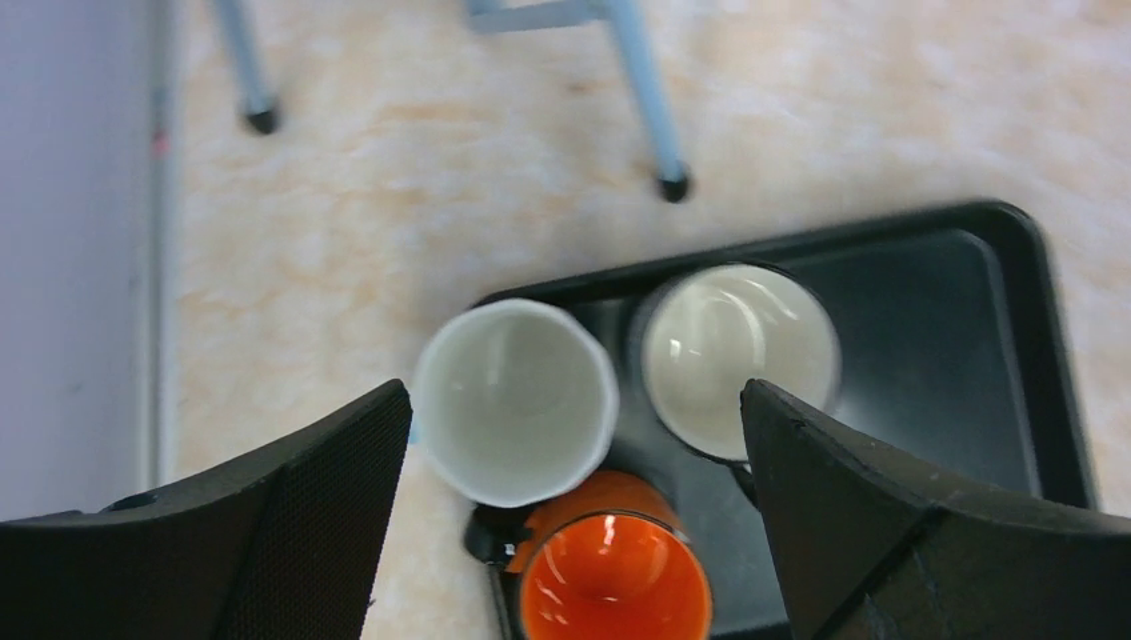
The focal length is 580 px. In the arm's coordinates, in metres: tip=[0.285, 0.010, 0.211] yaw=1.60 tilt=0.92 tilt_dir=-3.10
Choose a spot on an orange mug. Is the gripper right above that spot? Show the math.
Orange mug: pixel (602, 560)
Going straight down, the gripper lands at: (579, 376)
Error right in the image ≈ 0.013 m
Error up in the image ≈ -0.111 m
Image right, in the arm's axes = (cos(yaw), sin(yaw)) = (cos(1.60), sin(1.60)) = (-0.029, 1.000)
Image up, in the arm's axes = (-sin(yaw), cos(yaw)) = (-1.000, -0.029)
Move = error right × image right + error up × image up = 0.013 × (-0.029, 1.000) + (-0.111) × (-1.000, -0.029) = (0.111, 0.016) m
New position = tip + move = (0.285, 0.010) + (0.111, 0.016) = (0.396, 0.026) m
Distance to move = √(0.111² + 0.016²) = 0.112 m
Lined up (within 0.02 m)? 0.112 ≥ 0.02, so no
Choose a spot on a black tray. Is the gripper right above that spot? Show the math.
Black tray: pixel (928, 280)
Going straight down, the gripper lands at: (579, 376)
Error right in the image ≈ 0.208 m
Error up in the image ≈ 0.053 m
Image right, in the arm's axes = (cos(yaw), sin(yaw)) = (cos(1.60), sin(1.60)) = (-0.029, 1.000)
Image up, in the arm's axes = (-sin(yaw), cos(yaw)) = (-1.000, -0.029)
Move = error right × image right + error up × image up = 0.208 × (-0.029, 1.000) + 0.053 × (-1.000, -0.029) = (-0.059, 0.206) m
New position = tip + move = (0.285, 0.010) + (-0.059, 0.206) = (0.226, 0.216) m
Distance to move = √((-0.059)² + 0.206²) = 0.214 m
Lined up (within 0.02 m)? 0.214 ≥ 0.02, so no
